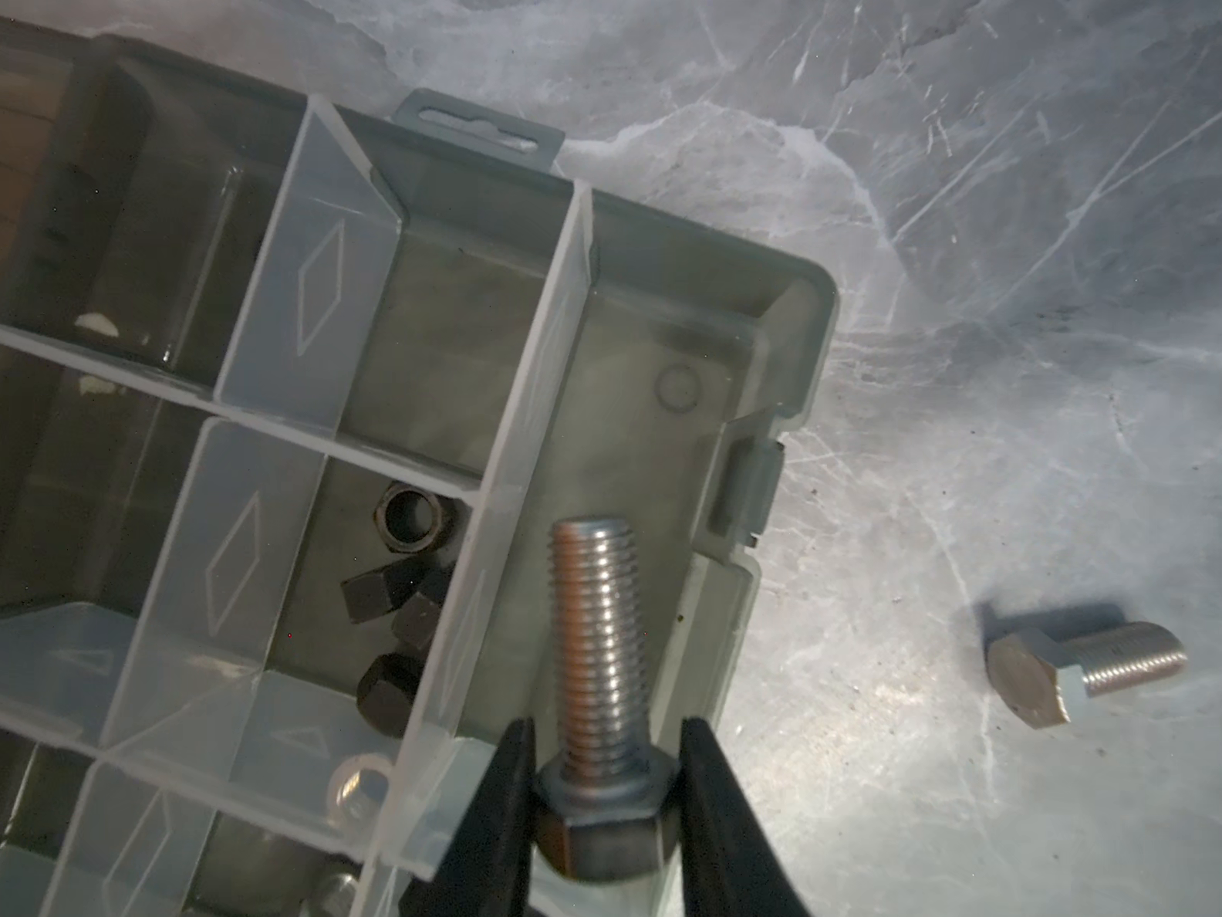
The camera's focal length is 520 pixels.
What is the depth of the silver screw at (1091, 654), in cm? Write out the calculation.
True size ≈ 5.2 cm
Edge pixels: (1000, 696), (1157, 625)
Size in the image = sqrt((1157 - 1000)^2 + (696 - 625)^2) = 172 px
Depth = focal length * true size / size in the image = 520 * 5.2 / 172 = 15.7 cm
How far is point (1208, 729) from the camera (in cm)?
16.7
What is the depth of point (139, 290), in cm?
15.9
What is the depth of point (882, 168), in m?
0.177
